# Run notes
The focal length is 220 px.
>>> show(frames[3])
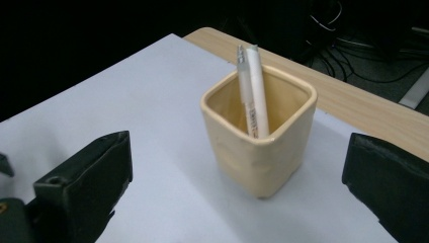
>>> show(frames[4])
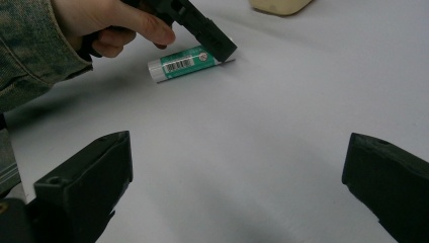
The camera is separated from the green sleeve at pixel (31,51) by 0.19 m.
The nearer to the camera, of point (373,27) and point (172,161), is point (172,161).
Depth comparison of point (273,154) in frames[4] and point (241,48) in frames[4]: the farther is point (241,48) in frames[4].
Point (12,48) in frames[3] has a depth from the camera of 0.75 m.
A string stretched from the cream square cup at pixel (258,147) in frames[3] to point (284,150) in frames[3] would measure 0.03 m.
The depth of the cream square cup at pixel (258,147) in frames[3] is 0.16 m.
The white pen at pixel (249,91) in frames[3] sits 0.21 m from the camera.
